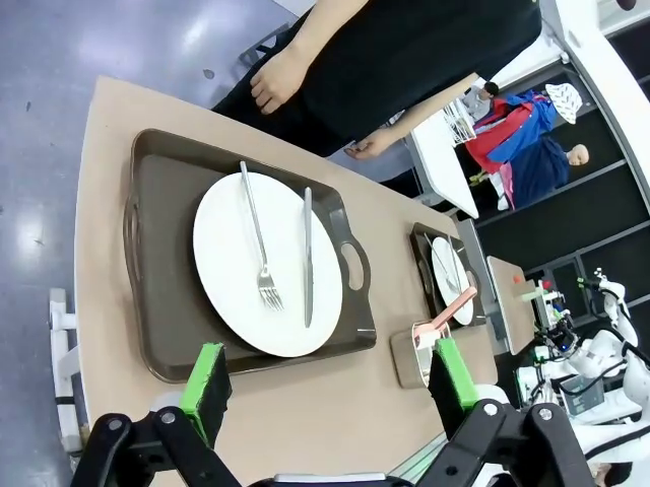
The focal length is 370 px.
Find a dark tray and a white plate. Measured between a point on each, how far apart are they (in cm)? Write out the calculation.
Dark tray: at (175, 167), depth ≈ 43.1 cm
White plate: at (226, 251), depth ≈ 43.4 cm
Offset across the image ≈ 12.6 cm
Depth offset = 43.4 - 43.1 = 0.3 cm
Straight-line distance = sqrt(offset across the image^2 + depth offset^2) = sqrt(12.6^2 + 0.3^2) = 12.6 cm
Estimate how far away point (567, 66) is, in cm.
376.2
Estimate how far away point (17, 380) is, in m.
0.77
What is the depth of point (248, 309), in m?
0.43
